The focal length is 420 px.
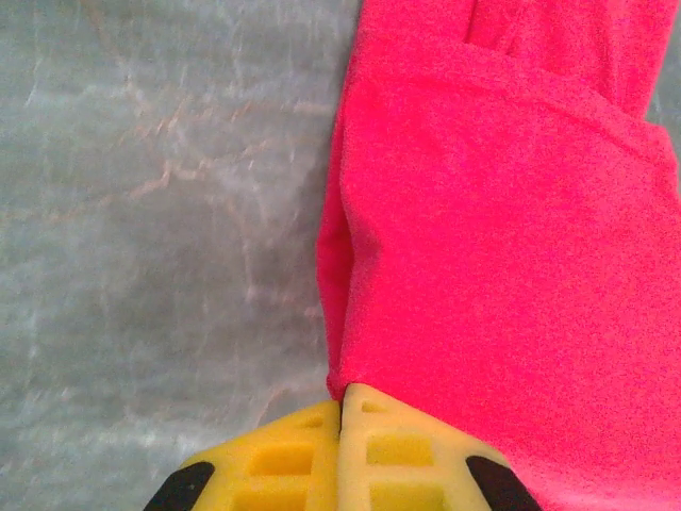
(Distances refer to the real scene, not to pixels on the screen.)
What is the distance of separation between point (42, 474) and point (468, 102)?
21.7 cm

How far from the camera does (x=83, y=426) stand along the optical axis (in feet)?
0.473

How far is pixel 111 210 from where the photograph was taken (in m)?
0.143

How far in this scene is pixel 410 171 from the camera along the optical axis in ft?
0.570

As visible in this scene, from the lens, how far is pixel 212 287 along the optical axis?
15.7 centimetres

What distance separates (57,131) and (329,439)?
13.3 cm

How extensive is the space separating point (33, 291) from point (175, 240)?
4.7 cm

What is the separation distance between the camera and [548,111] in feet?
0.646

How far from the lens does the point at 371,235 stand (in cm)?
16.2

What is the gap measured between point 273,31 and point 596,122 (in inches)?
6.24

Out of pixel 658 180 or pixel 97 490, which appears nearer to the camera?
pixel 97 490

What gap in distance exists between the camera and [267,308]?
16.4 cm

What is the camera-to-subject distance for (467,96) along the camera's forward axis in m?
0.184

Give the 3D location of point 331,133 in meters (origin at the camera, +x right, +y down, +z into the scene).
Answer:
(-0.002, -0.050, 0.169)

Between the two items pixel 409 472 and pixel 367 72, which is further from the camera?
pixel 367 72

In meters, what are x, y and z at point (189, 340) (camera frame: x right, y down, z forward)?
(-0.054, 0.031, 0.155)

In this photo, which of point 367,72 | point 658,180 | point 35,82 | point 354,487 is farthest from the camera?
point 658,180

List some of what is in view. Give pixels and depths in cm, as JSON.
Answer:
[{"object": "red shirt", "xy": [511, 266], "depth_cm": 18.2}]
